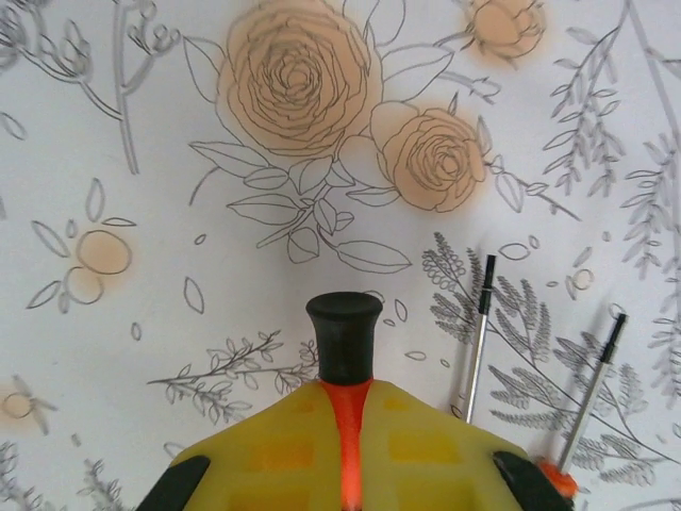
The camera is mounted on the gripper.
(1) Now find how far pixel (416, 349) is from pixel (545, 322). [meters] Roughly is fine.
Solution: 0.04
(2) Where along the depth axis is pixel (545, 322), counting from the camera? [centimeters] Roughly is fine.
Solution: 12
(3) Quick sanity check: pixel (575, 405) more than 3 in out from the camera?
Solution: yes
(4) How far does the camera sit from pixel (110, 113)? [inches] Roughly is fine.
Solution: 4
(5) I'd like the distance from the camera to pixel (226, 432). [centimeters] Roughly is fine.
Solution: 7
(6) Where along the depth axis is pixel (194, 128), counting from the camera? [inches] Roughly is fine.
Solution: 4
